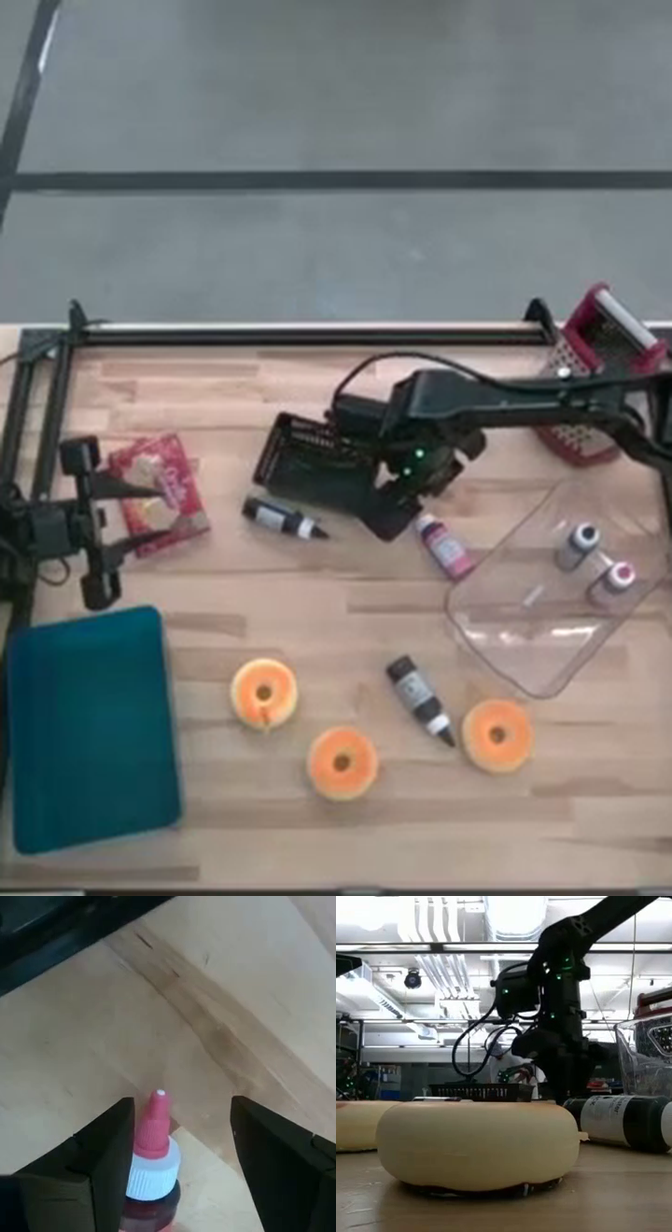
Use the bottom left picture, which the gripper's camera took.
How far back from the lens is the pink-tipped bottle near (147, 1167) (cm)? 12.0 cm
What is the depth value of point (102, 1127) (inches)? 3.1 in
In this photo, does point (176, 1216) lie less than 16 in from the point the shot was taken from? yes
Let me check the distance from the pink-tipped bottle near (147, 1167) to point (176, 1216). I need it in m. 0.061 m
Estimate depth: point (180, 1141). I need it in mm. 144 mm
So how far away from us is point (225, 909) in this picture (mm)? 104 mm
